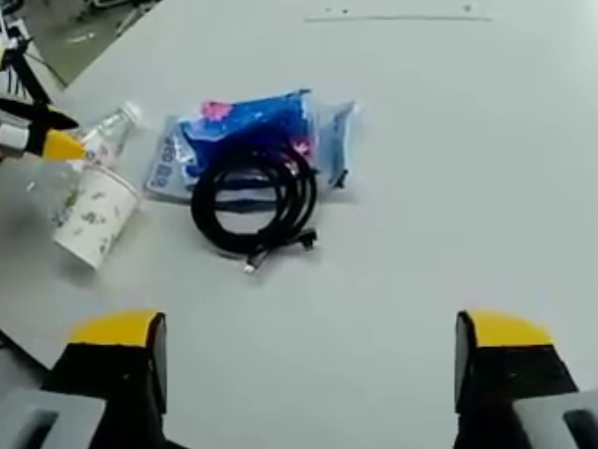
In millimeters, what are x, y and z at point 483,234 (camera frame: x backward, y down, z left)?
(-265, 13, -139)

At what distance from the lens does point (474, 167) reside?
302 millimetres

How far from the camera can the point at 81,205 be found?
0.970 feet

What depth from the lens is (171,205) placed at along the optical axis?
0.352 metres

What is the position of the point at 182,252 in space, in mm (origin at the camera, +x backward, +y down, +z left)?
(-316, 26, 100)

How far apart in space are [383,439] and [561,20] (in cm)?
58.1

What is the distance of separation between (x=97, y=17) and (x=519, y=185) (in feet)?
14.562

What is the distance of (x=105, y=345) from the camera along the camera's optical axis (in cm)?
8.8

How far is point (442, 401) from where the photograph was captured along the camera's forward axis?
0.677 ft

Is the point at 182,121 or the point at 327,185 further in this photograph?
the point at 182,121

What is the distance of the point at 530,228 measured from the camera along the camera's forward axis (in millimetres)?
256

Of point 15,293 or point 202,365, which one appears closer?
point 202,365

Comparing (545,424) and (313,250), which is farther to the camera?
(313,250)

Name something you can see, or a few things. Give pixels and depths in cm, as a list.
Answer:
- paper cup [97, 212]: 30.1 cm

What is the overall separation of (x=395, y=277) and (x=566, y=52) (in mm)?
384

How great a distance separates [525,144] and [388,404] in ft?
0.836

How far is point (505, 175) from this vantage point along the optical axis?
28.9cm

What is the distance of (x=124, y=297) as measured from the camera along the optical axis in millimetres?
299
